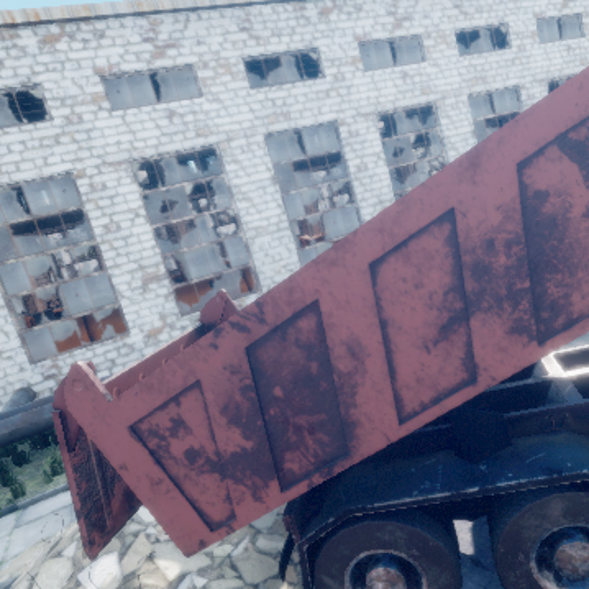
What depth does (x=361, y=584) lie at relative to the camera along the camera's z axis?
457cm

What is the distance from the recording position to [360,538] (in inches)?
169

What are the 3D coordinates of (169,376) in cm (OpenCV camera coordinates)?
(-94, 65, 419)

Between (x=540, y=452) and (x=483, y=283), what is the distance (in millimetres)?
1711

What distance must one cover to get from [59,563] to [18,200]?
3109 centimetres

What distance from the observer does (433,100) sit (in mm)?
20750

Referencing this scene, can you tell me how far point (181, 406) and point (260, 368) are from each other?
2.46 ft

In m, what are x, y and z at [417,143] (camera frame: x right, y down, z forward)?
(9.74, -11.67, 40.51)

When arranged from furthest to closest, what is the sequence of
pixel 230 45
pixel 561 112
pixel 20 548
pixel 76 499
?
1. pixel 230 45
2. pixel 20 548
3. pixel 76 499
4. pixel 561 112

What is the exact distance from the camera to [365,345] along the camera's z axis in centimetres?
375

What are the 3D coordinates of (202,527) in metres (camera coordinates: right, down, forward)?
(-0.74, 1.95, 4.42)

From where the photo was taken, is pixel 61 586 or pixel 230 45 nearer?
pixel 61 586

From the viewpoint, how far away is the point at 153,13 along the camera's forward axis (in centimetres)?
1723

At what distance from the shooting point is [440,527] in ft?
14.2

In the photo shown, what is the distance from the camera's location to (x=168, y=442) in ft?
14.3

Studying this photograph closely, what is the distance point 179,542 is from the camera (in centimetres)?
450

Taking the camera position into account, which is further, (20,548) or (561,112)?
(20,548)

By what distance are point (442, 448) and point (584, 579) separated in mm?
1550

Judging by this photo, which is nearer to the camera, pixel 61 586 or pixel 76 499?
pixel 76 499

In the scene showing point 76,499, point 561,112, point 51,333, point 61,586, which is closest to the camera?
point 561,112

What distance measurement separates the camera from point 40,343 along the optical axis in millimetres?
19271

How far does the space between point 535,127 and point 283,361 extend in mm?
2363

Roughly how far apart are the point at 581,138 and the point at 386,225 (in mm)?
1340
